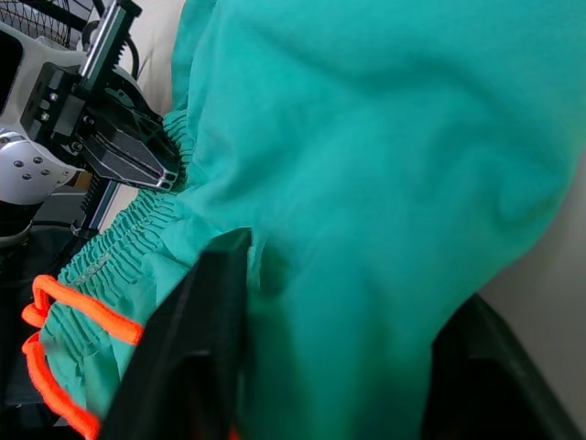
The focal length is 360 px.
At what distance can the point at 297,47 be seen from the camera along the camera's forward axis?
0.283ft

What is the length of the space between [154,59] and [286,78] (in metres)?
0.281

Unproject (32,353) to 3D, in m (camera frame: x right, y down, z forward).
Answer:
(-0.092, 0.048, 0.125)

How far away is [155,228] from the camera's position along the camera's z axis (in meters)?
0.148

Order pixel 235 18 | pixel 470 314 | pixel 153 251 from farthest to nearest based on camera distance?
1. pixel 153 251
2. pixel 235 18
3. pixel 470 314

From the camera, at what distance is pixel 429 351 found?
0.062 metres

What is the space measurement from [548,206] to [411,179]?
0.083 feet

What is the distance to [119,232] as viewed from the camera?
0.157 m

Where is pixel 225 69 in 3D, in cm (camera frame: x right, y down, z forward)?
(-1.9, -4.2, 10.3)

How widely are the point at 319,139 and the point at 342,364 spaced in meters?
0.052

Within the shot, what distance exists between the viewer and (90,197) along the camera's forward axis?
0.329m

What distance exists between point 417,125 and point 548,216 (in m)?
0.030

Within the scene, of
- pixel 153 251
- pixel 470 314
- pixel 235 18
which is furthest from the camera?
pixel 153 251

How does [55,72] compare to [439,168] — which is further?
[55,72]

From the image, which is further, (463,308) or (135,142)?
(135,142)

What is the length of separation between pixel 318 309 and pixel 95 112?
0.516 feet

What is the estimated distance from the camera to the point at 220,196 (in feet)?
0.362

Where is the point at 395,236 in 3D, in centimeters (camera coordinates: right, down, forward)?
(1.9, 0.4, 6.6)

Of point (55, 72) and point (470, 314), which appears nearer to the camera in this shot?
point (470, 314)

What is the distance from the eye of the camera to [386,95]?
0.245ft

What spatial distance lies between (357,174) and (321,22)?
3.5cm

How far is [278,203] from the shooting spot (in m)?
0.094

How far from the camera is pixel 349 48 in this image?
0.076 metres
